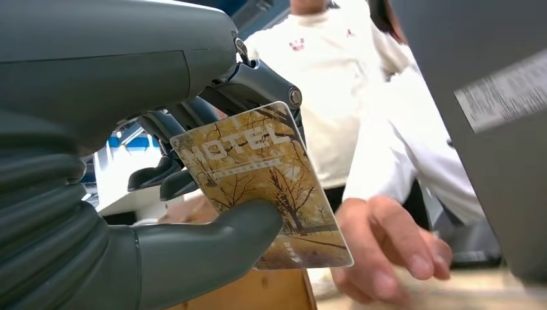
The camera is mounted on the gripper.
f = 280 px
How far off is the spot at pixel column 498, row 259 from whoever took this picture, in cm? 25.6 cm.
